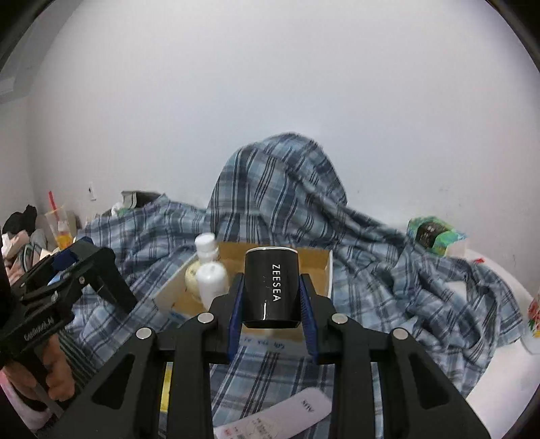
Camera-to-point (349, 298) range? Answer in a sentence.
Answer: I'd estimate 28.6 cm.
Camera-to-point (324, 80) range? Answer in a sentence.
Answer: I'd estimate 38.5 cm.
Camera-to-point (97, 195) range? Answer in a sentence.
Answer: I'd estimate 74.3 cm.
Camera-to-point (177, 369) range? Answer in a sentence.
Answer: I'd estimate 4.8 cm.
